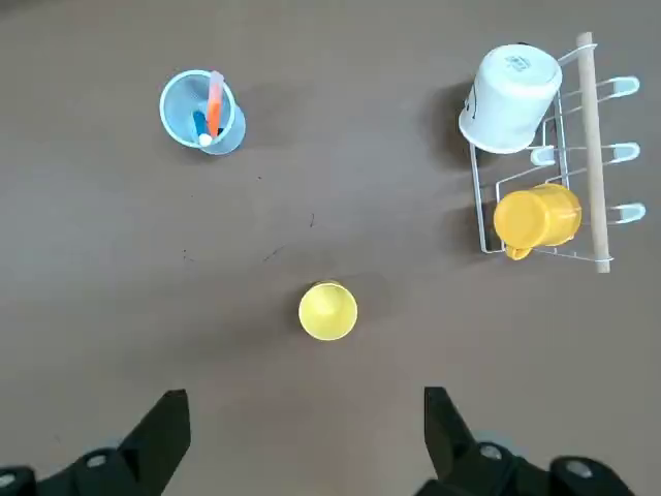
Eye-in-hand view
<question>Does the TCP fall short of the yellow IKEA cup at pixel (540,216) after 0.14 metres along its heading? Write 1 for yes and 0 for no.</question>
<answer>1</answer>
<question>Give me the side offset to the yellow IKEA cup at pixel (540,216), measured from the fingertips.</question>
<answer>Right: 0.232 metres</answer>
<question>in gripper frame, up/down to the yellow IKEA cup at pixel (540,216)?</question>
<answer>Up: 0.058 metres</answer>
